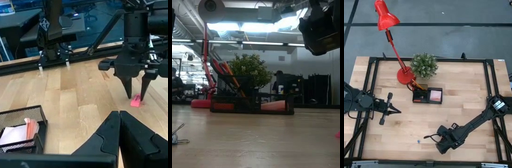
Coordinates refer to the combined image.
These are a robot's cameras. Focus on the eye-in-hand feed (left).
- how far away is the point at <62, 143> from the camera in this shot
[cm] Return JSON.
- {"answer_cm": 34.8}
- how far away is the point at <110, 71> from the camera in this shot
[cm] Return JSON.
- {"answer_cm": 60.3}
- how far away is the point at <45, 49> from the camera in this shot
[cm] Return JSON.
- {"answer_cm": 69.5}
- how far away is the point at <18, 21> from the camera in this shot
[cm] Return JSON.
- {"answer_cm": 108.8}
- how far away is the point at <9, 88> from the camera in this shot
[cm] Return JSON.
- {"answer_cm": 61.4}
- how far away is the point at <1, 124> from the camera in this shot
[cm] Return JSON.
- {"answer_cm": 39.6}
